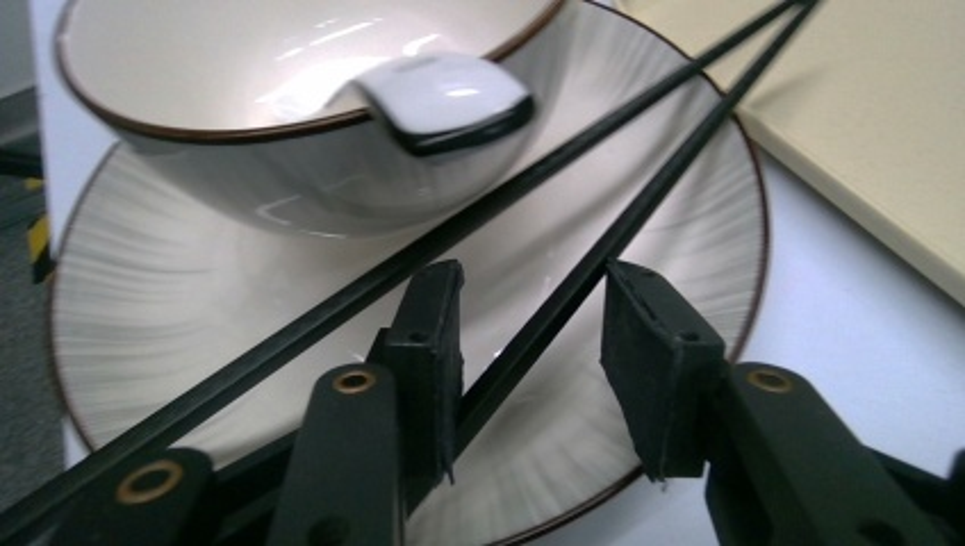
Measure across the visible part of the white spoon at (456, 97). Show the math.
Physical size ≈ 1.8 cm
Opposite edges: (374, 115), (521, 84)
Apparent size = √((521 - 374)² + (115 - 84)²) = 150 px
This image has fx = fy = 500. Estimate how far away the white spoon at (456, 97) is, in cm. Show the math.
Depth = focal length × physical size / apparent size = 500 × 1.8 / 150 = 6.0 cm
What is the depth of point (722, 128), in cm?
13.2
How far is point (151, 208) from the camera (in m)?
0.150
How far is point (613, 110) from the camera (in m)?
0.152
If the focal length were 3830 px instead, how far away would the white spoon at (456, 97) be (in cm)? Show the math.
Depth = focal length × physical size / apparent size = 3830 × 1.8 / 150 = 46.0 cm
